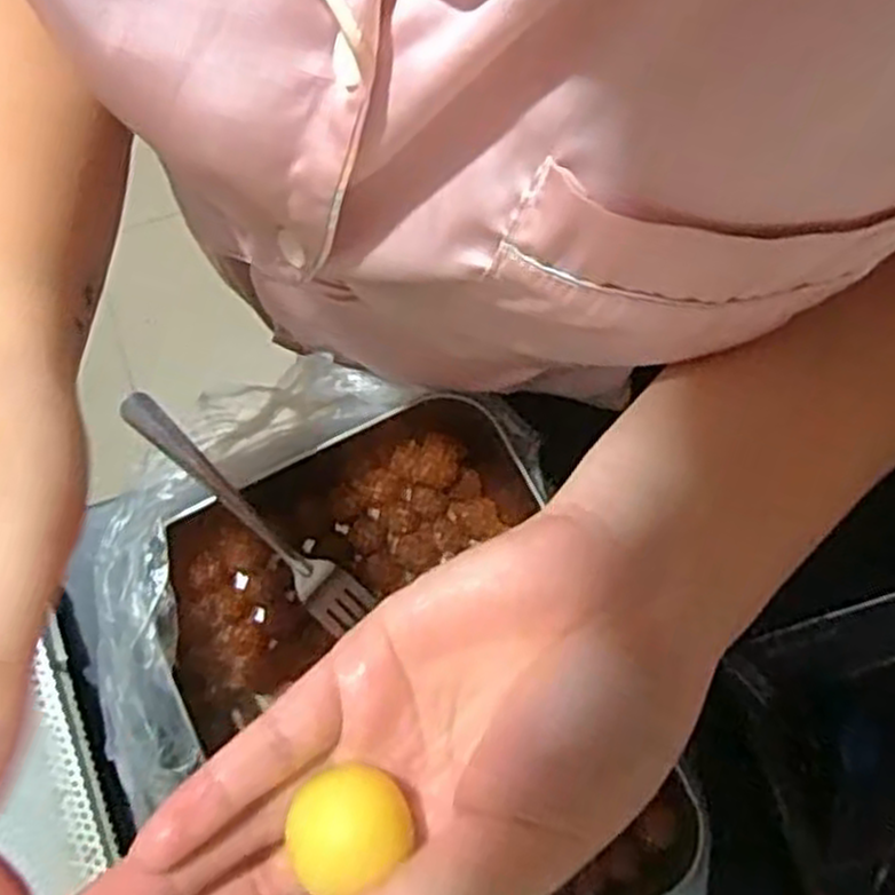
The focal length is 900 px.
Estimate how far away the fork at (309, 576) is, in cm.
44.1
